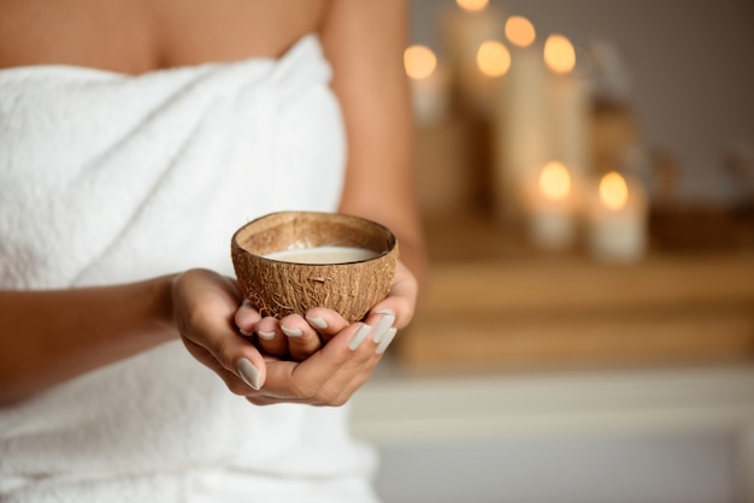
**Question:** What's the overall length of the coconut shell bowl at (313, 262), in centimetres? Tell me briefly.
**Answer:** A ruler laid along the coconut shell bowl at (313, 262) would read about 11.2cm.

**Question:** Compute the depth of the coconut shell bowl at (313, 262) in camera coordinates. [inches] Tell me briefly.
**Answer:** The coconut shell bowl at (313, 262) is at a depth of 43.4in.

